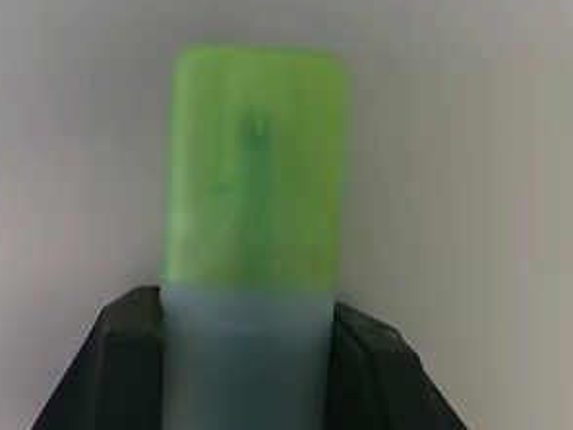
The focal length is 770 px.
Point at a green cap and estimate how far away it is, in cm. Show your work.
Location: (258, 169)
Edge pixels: (249, 288), (262, 48)
Apparent span = √((262 − 249)² + (288 − 48)²) = 240 px
Actual span ≈ 3.3 cm
Distance = focal length × actual span ÷ apparent span = 770 × 3.3 ÷ 240 = 10.6 cm
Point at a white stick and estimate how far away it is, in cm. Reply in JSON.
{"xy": [239, 427], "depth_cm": 10.9}
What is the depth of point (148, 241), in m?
0.121
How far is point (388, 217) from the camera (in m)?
0.119
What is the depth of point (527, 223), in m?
0.116
